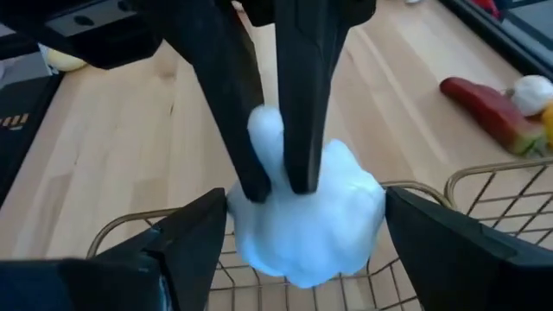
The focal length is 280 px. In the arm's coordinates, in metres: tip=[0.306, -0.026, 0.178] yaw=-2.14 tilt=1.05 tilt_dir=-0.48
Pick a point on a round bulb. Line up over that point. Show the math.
Round bulb: pixel (337, 199)
Where the gripper would land: (302, 201)
Offset right in the picture ≈ 0.012 m
Offset up in the picture ≈ -0.011 m
Picture right, in the arm's axes = (cos(yaw), sin(yaw)) = (cos(-2.14), sin(-2.14)) = (-0.539, -0.842)
Picture up, in the arm's axes = (-sin(yaw), cos(yaw)) = (0.842, -0.539)
Move = offset right · picture right + offset up · picture up = 0.012 · (-0.539, -0.842) + (-0.011) · (0.842, -0.539) = (-0.016, -0.004) m
Target = tip + move = (0.306, -0.026) + (-0.016, -0.004) = (0.290, -0.030) m
Length of the move = √((-0.016)² + (-0.004)²) = 0.016 m
Already lined up (within 0.02 m)? 0.016 < 0.02, so yes
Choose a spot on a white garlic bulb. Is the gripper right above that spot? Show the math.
White garlic bulb: pixel (311, 217)
Where the gripper would land: (302, 201)
Offset right in the picture ≈ 0.003 m
Offset up in the picture ≈ -0.016 m
Picture right, in the arm's axes = (cos(yaw), sin(yaw)) = (cos(-2.14), sin(-2.14)) = (-0.539, -0.842)
Picture up, in the arm's axes = (-sin(yaw), cos(yaw)) = (0.842, -0.539)
Move = offset right · picture right + offset up · picture up = 0.003 · (-0.539, -0.842) + (-0.016) · (0.842, -0.539) = (-0.015, 0.006) m
Target = tip + move = (0.306, -0.026) + (-0.015, 0.006) = (0.291, -0.020) m
Length of the move = √((-0.015)² + 0.006²) = 0.016 m
Lined up (within 0.02 m)? 0.016 < 0.02, so yes
